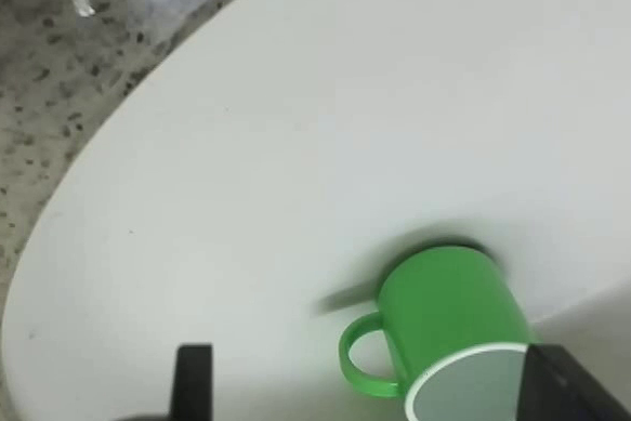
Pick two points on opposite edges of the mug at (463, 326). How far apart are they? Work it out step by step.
Actual size ≈ 9.2 cm
Edges: (406, 413), (501, 270)
Apparent size = √((501 - 406)² + (413 - 270)²) = 172 px
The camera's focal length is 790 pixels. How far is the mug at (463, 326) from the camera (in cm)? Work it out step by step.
Distance from the camera = focal length × actual size / apparent size = 790 × 9.2 / 172 = 42.3 cm
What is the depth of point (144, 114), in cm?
32.9
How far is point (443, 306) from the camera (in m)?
0.410
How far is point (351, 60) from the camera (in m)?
0.335
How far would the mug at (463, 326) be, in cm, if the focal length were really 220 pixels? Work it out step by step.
Distance from the camera = focal length × actual size / apparent size = 220 × 9.2 / 172 = 11.8 cm
